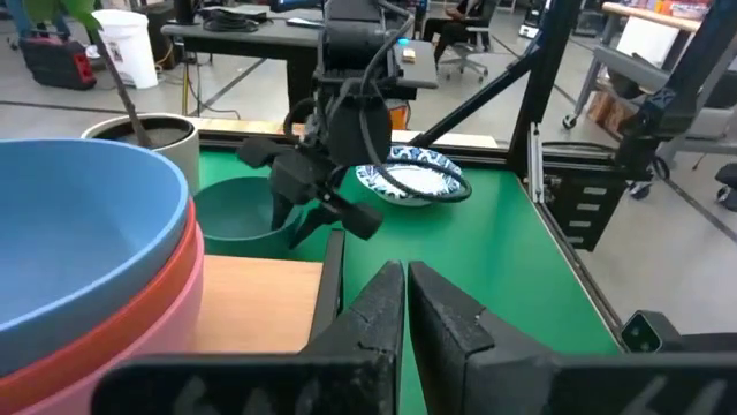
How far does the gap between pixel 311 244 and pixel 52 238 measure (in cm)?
33.7

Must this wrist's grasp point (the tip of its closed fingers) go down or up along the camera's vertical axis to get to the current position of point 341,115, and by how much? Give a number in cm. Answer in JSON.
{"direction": "up", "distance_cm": 10.4}

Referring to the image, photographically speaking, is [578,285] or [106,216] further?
[578,285]

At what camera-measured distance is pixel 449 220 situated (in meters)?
0.611

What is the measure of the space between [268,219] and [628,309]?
1.785 meters

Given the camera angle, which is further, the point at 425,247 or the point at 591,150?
the point at 591,150

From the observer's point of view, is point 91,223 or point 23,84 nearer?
point 91,223

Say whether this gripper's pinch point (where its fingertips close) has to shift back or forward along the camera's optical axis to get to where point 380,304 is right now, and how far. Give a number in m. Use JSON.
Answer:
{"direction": "back", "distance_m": 0.034}

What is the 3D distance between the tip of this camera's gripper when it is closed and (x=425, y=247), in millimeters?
447

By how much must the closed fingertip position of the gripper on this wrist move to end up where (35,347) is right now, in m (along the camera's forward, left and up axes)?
(0.001, 0.111, -0.022)

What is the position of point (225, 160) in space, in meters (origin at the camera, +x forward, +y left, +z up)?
(0.716, 0.282, 0.098)

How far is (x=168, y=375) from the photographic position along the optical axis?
35 millimetres

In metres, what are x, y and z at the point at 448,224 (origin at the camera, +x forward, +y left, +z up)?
(0.601, -0.124, -0.020)

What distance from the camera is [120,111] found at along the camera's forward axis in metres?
3.156

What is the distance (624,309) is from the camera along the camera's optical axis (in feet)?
5.477

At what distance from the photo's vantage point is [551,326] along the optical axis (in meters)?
0.441

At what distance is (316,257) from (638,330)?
386mm

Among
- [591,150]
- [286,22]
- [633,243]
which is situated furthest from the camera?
[633,243]

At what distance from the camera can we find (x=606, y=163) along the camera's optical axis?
0.802 m

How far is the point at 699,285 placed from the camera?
6.015 feet

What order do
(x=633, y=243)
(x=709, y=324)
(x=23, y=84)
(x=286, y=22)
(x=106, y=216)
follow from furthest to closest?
1. (x=23, y=84)
2. (x=633, y=243)
3. (x=709, y=324)
4. (x=286, y=22)
5. (x=106, y=216)

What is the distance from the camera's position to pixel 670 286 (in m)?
1.811

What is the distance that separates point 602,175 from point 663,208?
219.0cm

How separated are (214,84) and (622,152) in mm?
3769

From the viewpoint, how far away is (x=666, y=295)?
69.18 inches

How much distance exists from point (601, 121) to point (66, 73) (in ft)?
16.623

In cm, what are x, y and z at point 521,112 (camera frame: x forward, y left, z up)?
(72.5, -29.1, 19.3)
